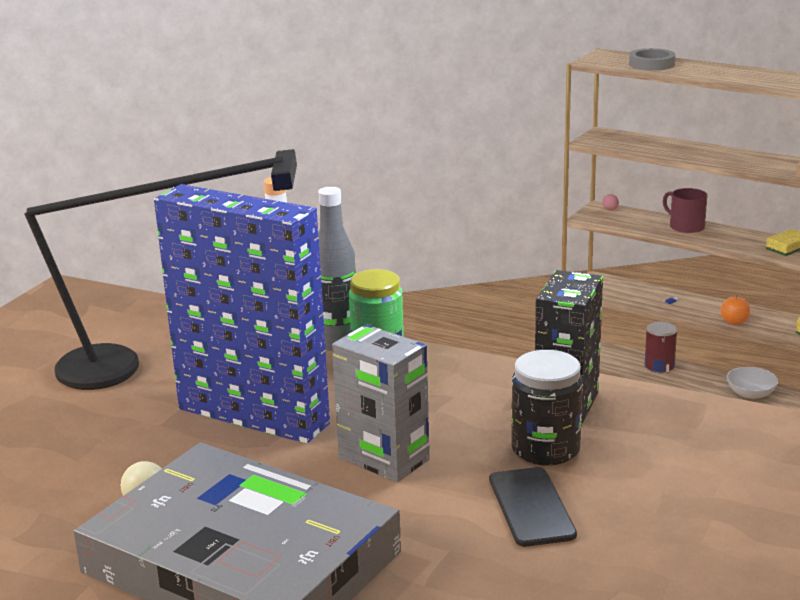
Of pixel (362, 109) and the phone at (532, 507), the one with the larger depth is pixel (362, 109).
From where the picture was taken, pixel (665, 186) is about 4.21 meters away.
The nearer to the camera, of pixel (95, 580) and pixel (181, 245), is pixel (95, 580).
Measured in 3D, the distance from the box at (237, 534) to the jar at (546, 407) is 0.39 meters.
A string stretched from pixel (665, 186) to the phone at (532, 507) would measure 2.91 meters.
